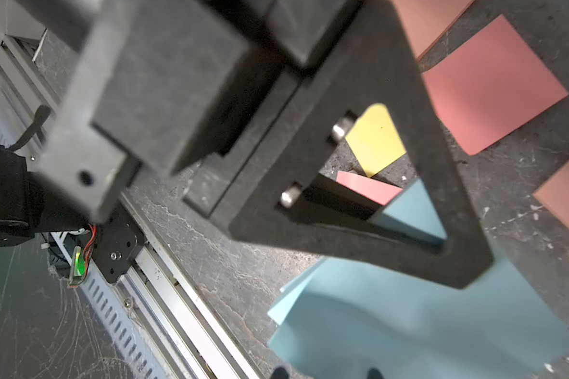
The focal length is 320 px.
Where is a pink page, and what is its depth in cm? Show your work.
Position in the image: (492, 86)
Endpoints: (459, 47), (519, 126)
Apparent size = √((519 − 459)² + (126 − 47)²) = 99 px
Physical size ≈ 7.4 cm
Distance from the camera = focal length × physical size ÷ apparent size = 320 × 7.4 ÷ 99 = 23.9 cm
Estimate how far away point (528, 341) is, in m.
0.11
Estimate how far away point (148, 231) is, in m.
0.37
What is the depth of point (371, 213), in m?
0.11
